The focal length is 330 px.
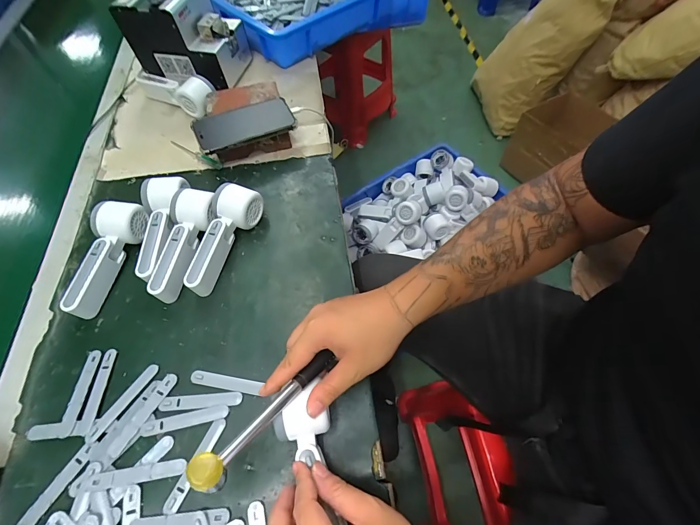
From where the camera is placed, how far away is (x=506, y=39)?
60.54 inches

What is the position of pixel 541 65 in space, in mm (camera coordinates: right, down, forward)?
(805, -831, 1394)

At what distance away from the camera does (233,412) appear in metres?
0.38

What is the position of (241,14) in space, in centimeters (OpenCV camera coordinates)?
(-21.9, -49.9, 66.8)

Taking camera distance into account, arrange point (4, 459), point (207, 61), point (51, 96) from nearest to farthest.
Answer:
point (4, 459)
point (207, 61)
point (51, 96)

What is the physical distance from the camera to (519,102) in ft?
5.21

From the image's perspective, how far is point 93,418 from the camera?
14.76 inches

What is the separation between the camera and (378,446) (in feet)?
1.19

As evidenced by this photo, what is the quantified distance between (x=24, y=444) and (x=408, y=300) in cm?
44.7

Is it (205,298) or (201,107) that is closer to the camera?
(205,298)

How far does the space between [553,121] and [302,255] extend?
1.51 meters

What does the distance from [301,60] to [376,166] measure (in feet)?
3.46

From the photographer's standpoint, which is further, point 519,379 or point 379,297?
point 519,379

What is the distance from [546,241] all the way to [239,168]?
47.6 centimetres

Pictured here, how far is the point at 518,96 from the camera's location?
1567mm

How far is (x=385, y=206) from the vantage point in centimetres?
98.2

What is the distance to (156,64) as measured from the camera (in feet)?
2.10

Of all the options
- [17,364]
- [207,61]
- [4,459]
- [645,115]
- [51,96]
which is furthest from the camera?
[51,96]

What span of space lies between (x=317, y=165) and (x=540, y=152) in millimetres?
1168

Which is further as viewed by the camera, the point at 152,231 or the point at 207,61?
the point at 207,61

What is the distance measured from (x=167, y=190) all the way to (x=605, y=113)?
1.67m

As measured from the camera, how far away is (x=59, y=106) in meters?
1.42

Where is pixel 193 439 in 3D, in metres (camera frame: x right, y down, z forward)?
(-0.173, 0.196, 0.367)
